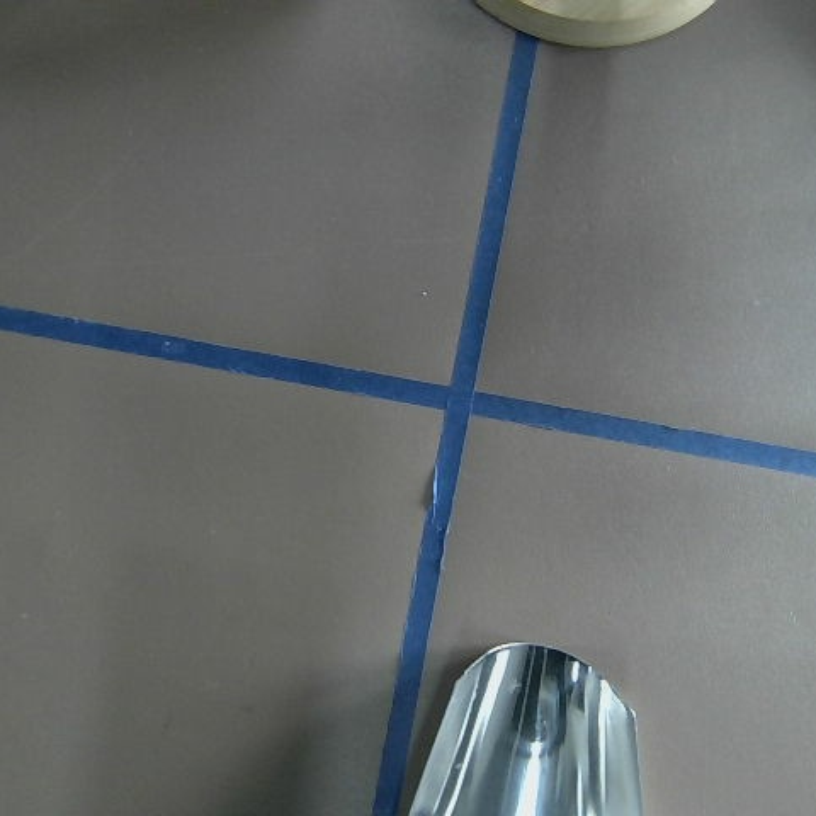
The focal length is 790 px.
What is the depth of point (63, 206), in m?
0.324
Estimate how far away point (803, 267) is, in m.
0.329
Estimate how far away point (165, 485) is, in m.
0.319
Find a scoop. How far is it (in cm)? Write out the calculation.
Location: (527, 740)
Edges: (437, 729), (634, 729)
Size in pixels = 634 - 437 = 197 px
Real size ≈ 7.8 cm
Depth = focal length · real size / size in pixels = 790 · 7.8 / 197 = 31.3 cm
